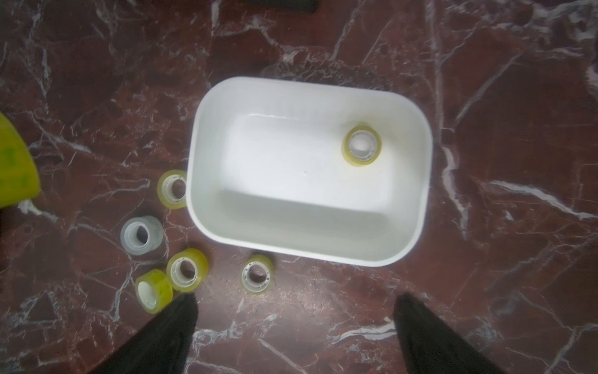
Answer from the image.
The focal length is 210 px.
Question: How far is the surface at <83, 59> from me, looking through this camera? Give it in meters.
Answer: 0.305 meters.

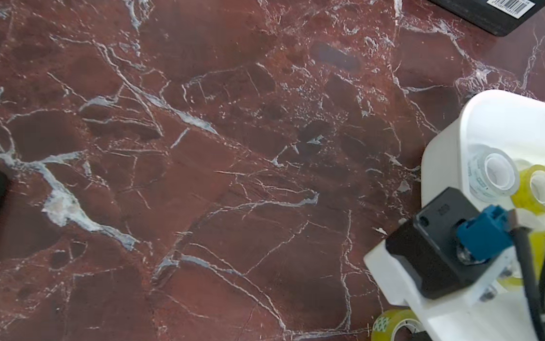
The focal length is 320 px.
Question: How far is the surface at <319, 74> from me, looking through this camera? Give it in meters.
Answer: 0.320 meters.

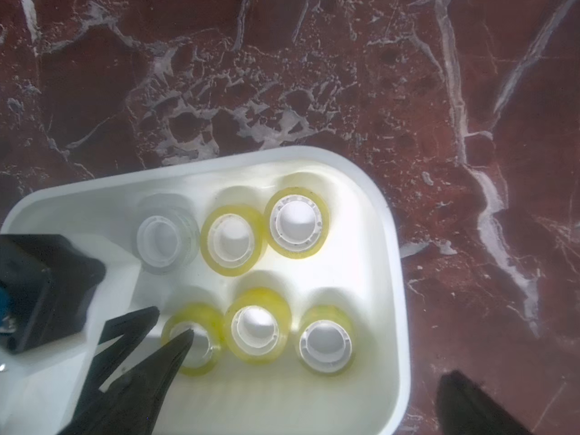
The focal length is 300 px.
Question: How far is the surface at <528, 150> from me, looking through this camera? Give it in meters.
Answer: 0.193 meters.

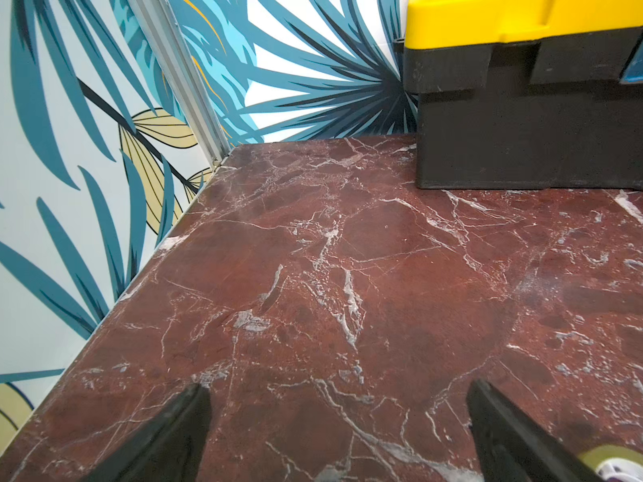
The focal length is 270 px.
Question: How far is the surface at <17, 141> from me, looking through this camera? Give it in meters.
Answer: 0.250 meters.

